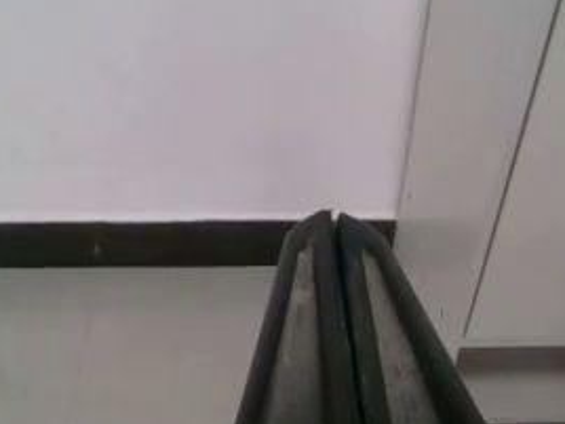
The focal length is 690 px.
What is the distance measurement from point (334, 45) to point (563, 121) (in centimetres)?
28.6

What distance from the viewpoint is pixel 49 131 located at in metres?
0.731

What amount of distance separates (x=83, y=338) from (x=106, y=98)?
0.857ft

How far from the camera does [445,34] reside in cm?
62.0

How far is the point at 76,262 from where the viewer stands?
2.684ft

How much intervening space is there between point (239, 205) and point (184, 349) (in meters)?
0.176

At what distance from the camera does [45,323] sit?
76.2 centimetres

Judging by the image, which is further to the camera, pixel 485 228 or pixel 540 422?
pixel 540 422

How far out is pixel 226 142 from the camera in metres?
0.752

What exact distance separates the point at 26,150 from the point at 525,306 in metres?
0.527

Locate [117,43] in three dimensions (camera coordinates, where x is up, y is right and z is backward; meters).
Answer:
(0.163, -0.163, -0.682)

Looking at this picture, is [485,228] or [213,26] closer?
[485,228]

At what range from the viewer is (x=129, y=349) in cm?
74.1

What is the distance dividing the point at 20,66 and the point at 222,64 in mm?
200

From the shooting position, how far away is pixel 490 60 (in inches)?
20.15

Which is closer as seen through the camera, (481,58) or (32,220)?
(481,58)

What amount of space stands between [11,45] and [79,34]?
67 millimetres

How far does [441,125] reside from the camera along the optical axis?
25.10 inches

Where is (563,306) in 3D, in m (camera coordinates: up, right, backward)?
(-0.081, 0.238, -0.584)

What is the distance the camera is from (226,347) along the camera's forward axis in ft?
2.464

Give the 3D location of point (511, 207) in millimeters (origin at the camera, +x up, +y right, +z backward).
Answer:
(2, 167, -512)
